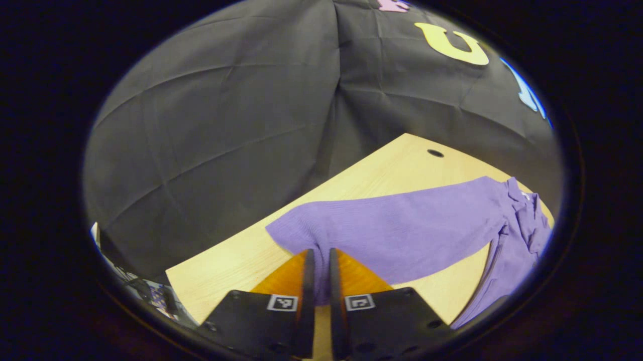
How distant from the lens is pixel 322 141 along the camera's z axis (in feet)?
2.93

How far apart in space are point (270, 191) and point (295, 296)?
0.75 meters

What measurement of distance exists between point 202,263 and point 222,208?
0.57 meters

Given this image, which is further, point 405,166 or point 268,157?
point 268,157

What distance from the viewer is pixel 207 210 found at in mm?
563

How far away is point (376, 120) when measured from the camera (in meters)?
0.73

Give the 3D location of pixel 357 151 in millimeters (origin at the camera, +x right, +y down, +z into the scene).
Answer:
(215, -227, 921)

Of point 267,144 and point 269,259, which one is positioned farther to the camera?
point 267,144

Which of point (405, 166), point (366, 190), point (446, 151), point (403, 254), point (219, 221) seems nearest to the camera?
point (403, 254)

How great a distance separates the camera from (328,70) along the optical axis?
67.7cm

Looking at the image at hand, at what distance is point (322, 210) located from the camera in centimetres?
20.3

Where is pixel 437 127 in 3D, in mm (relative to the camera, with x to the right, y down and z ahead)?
(484, -273, 500)

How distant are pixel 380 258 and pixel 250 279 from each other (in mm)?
140

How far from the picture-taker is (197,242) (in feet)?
1.80

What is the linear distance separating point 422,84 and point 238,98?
2.496ft

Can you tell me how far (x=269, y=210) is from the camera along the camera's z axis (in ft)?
2.68

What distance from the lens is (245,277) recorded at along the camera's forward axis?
0.13m

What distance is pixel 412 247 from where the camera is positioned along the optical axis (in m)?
0.15

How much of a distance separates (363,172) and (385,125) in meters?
0.56

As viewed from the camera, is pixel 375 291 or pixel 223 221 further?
pixel 223 221

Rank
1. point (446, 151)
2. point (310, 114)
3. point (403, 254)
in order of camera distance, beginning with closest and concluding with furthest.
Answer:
point (403, 254)
point (446, 151)
point (310, 114)

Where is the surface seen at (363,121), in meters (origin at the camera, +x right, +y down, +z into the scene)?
(0.230, -0.389, 0.781)

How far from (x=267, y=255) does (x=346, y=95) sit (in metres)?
0.93
